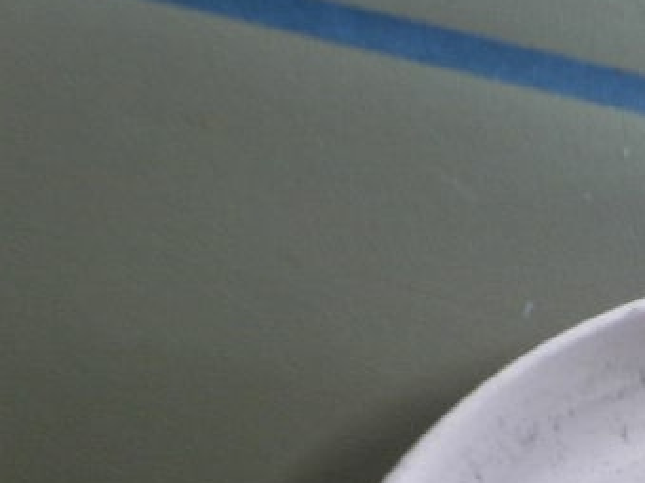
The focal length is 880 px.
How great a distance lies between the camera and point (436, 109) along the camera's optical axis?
0.21 meters

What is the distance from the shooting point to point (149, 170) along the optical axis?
20.4cm

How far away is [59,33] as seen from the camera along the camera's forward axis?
20.3 centimetres

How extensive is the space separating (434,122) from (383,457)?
0.08 meters

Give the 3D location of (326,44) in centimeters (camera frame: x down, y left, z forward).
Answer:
(-4.7, -0.1, 21.0)

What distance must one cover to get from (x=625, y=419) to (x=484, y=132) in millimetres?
74

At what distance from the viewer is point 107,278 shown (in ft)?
0.66

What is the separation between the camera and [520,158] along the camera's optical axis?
0.21 meters

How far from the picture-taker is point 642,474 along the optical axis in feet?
0.67

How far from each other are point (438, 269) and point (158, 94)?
0.08 m

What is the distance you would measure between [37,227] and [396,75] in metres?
0.09

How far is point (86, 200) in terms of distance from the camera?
202mm

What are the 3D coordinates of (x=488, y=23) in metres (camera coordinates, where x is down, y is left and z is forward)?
(-0.053, -0.040, 0.216)

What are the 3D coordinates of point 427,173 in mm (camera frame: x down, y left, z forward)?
(-16, -25, 212)

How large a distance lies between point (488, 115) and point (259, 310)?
72 millimetres

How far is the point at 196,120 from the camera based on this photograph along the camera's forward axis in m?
0.21

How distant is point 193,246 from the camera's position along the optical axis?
20.4cm

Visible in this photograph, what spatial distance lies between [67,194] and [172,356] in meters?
0.04
